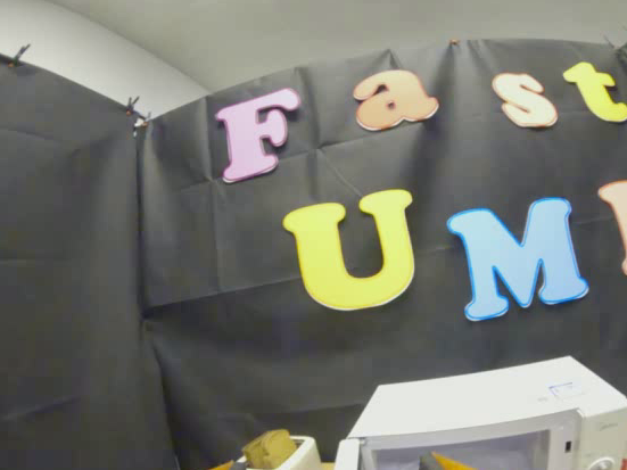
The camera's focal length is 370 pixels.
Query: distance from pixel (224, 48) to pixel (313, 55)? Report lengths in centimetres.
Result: 66.5 cm.
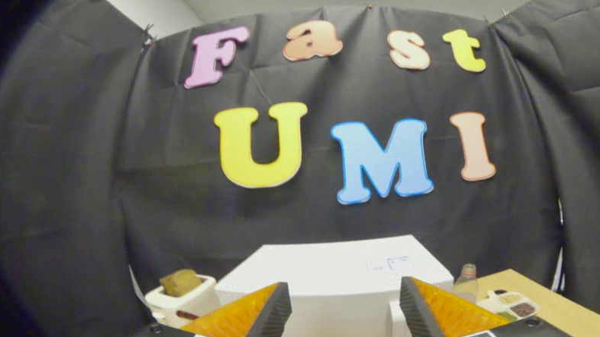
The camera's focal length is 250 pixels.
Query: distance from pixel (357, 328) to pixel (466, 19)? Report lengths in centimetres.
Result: 164.8 cm.
